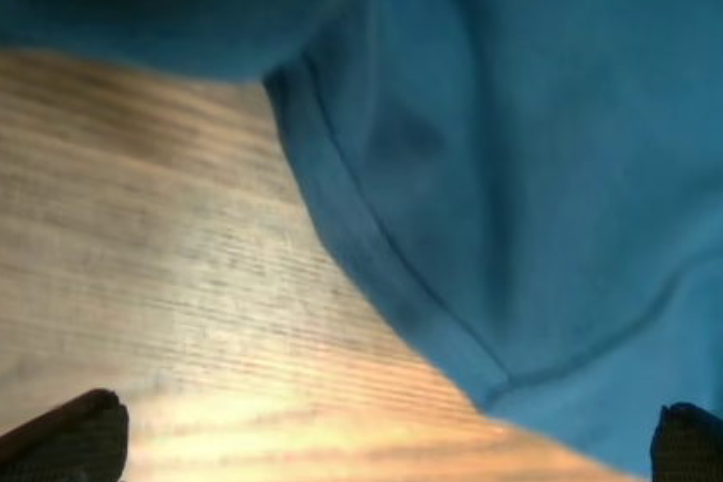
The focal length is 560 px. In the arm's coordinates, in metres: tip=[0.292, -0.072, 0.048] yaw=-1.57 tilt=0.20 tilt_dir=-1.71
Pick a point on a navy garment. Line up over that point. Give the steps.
Navy garment: pixel (608, 102)
Where the gripper would land: (346, 251)
Gap right in the image ≈ 0.066 m
Gap up in the image ≈ 0.037 m
Image right, in the arm's axes = (cos(yaw), sin(yaw)) = (cos(-1.57), sin(-1.57)) = (0.001, -1.000)
Image up, in the arm's axes = (-sin(yaw), cos(yaw)) = (1.000, 0.001)
Move = gap right × image right + gap up × image up = 0.066 × (0.001, -1.000) + 0.037 × (1.000, 0.001) = (0.037, -0.066) m
Goal = tip + move = (0.292, -0.072) + (0.037, -0.066) = (0.329, -0.138) m
Length of the move = √(0.037² + (-0.066)²) = 0.076 m
Lined up before the move (within 0.02 m)? 0.076 ≥ 0.02, so no
